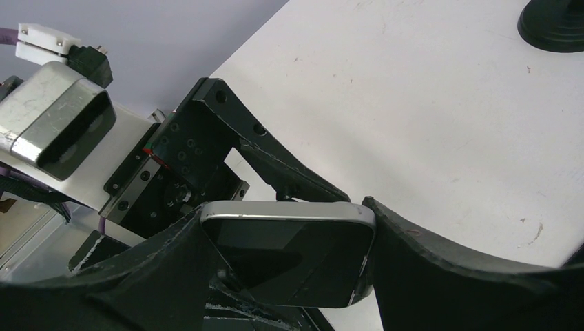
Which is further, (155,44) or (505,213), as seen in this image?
(155,44)

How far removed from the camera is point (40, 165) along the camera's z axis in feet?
0.391

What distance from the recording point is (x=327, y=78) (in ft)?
1.702

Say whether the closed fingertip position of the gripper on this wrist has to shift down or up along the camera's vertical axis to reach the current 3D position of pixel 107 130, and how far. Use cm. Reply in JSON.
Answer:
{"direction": "up", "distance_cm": 3.5}

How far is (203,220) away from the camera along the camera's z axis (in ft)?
0.402

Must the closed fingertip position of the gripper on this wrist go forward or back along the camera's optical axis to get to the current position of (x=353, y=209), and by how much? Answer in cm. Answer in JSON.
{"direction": "back", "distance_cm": 2.8}

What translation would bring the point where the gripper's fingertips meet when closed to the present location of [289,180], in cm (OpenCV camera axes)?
(0.5, -0.8, 5.3)

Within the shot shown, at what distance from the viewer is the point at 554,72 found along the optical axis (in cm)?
36.8

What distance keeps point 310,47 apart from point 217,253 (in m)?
0.517

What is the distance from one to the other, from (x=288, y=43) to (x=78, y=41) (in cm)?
51.8

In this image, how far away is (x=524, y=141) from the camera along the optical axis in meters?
0.347

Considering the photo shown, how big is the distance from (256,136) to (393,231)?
116mm

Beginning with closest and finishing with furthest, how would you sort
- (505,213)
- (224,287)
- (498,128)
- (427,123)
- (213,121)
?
(224,287), (213,121), (505,213), (498,128), (427,123)

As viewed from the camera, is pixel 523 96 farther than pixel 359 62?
No

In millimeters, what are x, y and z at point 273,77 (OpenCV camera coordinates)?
(-22, -170, 578)

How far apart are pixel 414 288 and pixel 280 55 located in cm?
57.5

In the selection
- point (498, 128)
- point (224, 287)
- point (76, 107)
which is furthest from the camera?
point (498, 128)

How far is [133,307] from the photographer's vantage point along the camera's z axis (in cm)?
7.2

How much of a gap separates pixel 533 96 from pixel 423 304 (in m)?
0.417

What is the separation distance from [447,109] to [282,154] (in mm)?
313

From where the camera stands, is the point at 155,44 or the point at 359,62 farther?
the point at 155,44

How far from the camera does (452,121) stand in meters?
0.394

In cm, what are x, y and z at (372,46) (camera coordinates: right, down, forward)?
(15.2, -20.4, 50.9)

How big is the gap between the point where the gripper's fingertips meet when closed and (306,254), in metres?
0.030

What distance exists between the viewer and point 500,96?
1.253 feet

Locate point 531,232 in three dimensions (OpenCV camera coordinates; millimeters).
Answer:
(262, 71, 306)

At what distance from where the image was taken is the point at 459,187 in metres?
0.354
